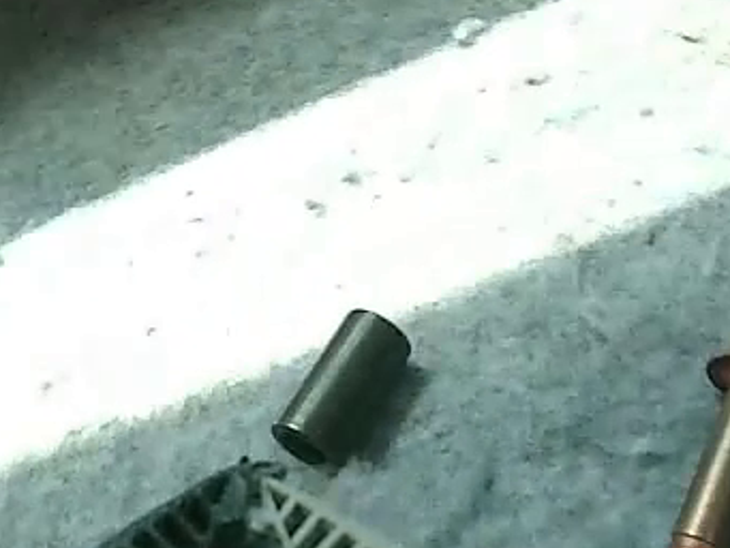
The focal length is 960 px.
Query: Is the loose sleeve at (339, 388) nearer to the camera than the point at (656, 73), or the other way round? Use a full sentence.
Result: Of the point at (656, 73) and the loose sleeve at (339, 388), the shallower in depth is the loose sleeve at (339, 388).
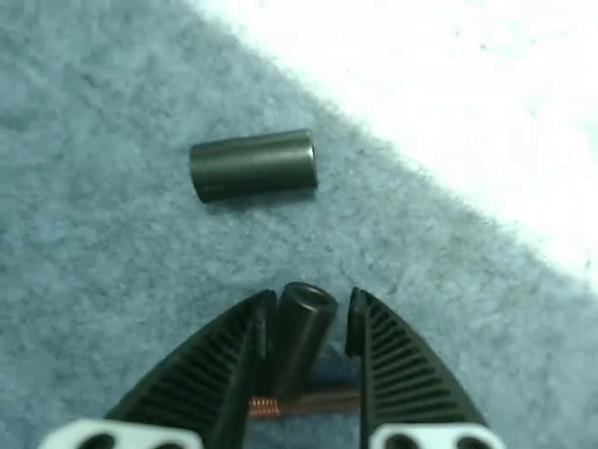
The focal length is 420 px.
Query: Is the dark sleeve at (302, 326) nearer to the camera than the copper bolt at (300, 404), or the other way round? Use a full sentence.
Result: Of the copper bolt at (300, 404) and the dark sleeve at (302, 326), the shallower in depth is the dark sleeve.
